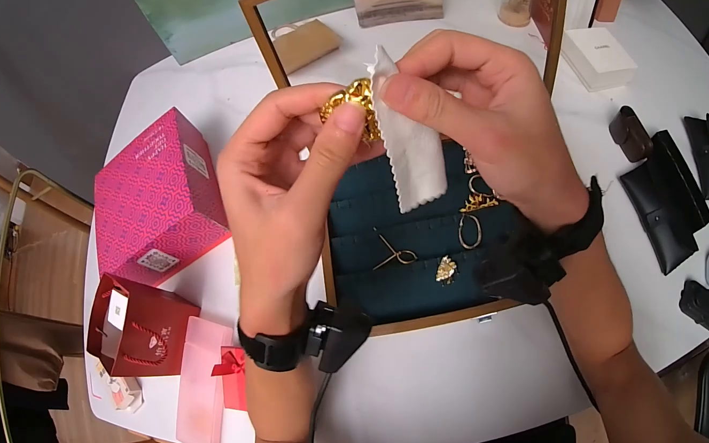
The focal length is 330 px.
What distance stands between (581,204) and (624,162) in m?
0.365

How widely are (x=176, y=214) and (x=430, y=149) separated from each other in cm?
34.4

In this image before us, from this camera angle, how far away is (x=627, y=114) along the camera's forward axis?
351 millimetres

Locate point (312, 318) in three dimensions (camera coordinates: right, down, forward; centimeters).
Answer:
(-3.2, 7.4, 24.0)

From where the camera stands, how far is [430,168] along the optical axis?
18.5cm

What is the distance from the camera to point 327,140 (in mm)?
152

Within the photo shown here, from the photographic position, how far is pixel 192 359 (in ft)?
1.346

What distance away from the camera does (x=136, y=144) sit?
0.466 meters

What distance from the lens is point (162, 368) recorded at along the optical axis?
0.387 metres

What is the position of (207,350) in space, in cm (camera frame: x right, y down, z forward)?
(-21.2, 18.7, 41.4)

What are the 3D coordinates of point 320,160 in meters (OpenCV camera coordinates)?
(-0.016, -0.028, 0.151)

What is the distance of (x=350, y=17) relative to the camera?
0.594 meters

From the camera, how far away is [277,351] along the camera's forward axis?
217mm

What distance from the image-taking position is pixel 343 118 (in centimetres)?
15.0
